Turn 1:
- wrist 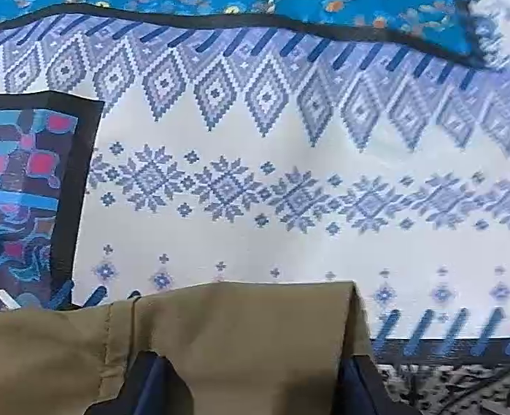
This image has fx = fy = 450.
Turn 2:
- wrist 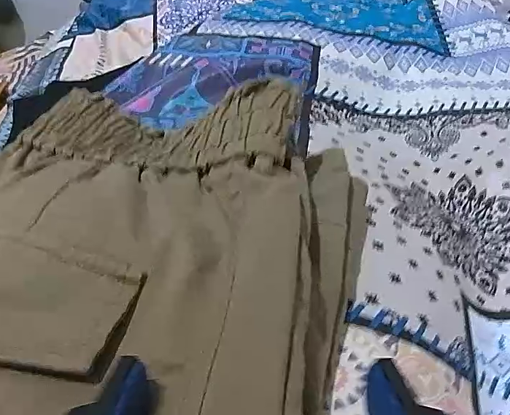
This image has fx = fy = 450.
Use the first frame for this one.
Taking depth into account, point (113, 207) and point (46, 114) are 41 mm apart.
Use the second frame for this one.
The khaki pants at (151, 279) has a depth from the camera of 158 mm.
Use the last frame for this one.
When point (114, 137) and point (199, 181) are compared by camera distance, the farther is point (114, 137).
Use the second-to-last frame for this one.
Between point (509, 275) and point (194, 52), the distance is 128 mm.
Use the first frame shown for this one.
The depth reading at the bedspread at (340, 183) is 147 mm.
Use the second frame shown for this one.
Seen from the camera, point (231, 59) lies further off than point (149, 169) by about 184 mm.
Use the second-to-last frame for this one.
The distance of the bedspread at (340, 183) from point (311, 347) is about 67 mm.
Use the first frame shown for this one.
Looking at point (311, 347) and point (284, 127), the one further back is point (284, 127).
